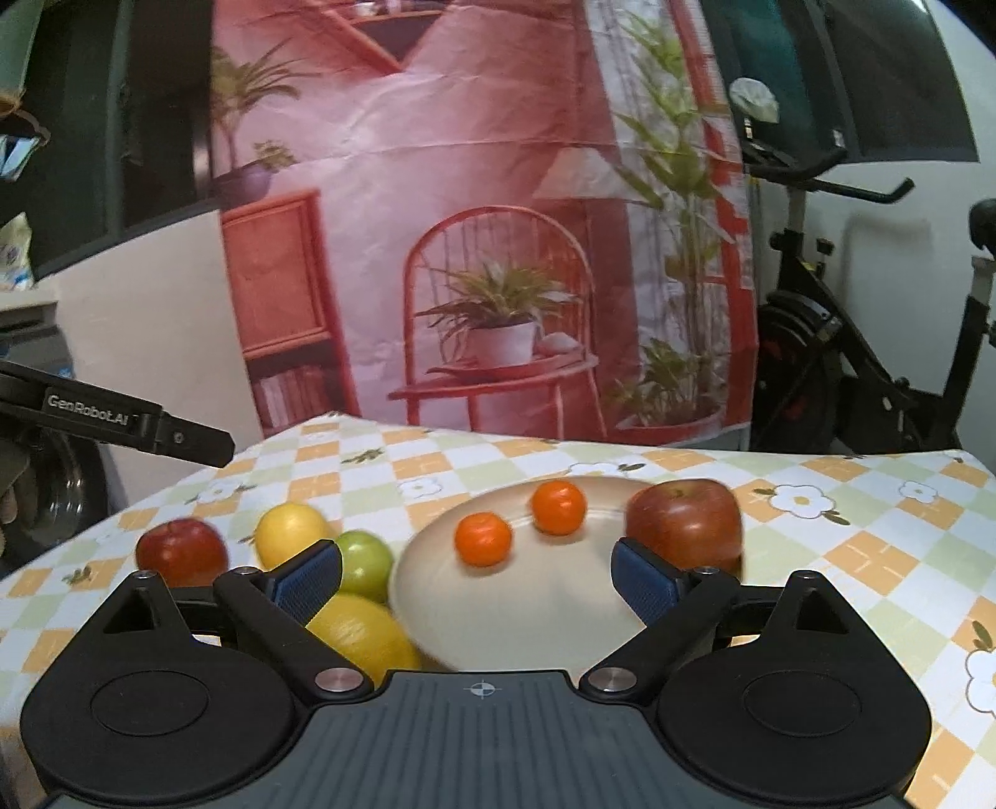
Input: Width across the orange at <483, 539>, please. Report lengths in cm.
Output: 3.6
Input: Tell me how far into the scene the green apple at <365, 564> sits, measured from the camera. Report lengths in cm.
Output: 24.9
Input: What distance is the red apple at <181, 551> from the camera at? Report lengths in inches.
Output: 9.9
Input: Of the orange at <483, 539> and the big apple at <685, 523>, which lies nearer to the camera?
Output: big apple
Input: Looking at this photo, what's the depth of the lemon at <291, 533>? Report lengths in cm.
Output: 26.8
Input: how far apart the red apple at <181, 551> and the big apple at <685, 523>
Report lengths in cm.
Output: 29.7
